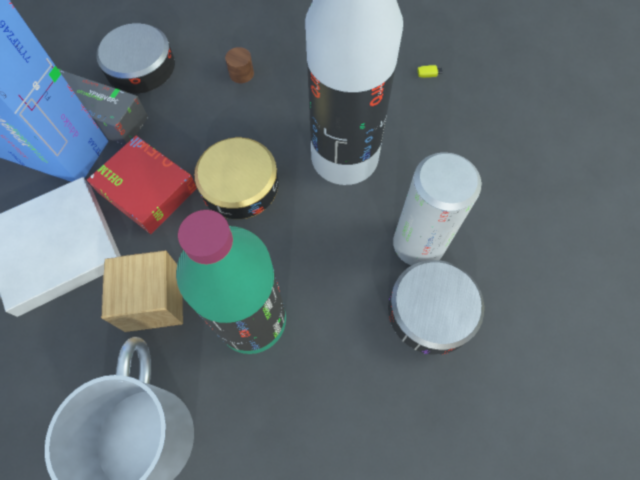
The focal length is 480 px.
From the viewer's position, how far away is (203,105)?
576mm

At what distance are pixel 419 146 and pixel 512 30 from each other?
222 mm

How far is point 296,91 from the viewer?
0.58 m

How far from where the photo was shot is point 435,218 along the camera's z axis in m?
0.39

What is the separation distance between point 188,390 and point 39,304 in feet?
0.57

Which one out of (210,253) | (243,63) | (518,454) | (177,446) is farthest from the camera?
(243,63)

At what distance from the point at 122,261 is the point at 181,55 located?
304mm

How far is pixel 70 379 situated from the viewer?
450 millimetres

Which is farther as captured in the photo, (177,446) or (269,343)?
(269,343)

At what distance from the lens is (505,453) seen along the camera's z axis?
422mm

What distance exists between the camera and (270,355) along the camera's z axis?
18.01 inches

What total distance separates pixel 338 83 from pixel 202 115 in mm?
240

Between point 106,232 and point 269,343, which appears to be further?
point 106,232

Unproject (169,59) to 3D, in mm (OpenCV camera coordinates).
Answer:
(-180, -216, 576)

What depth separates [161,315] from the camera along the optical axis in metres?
0.43

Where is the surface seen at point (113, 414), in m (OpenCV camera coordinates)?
(-0.186, 0.157, 0.434)

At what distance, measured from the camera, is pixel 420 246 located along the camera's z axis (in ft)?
1.45
